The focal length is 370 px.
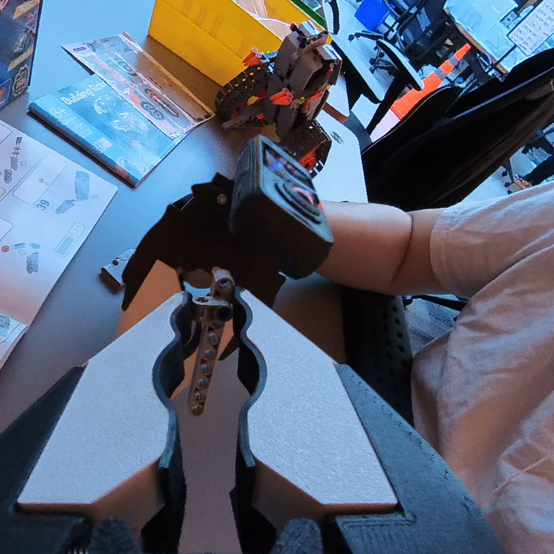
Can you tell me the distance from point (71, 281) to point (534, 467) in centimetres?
38.3

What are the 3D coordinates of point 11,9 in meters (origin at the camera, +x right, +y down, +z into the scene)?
(-0.202, -0.198, 0.278)

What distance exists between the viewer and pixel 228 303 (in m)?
0.137

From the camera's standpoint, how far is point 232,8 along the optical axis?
21.84 inches

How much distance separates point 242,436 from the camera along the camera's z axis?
0.073 m

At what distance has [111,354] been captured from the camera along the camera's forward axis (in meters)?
0.091

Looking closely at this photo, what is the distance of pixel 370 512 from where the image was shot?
6.1 cm

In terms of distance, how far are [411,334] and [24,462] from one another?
2.117m

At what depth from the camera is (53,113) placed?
0.362 metres

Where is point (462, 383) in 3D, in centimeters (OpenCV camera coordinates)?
(16.2, 10.0, 35.6)

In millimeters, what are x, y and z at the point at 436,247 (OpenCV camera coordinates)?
(161, -24, 433)

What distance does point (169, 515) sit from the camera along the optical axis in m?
0.220

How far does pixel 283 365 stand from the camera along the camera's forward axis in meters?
0.095

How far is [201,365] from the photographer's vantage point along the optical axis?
144mm
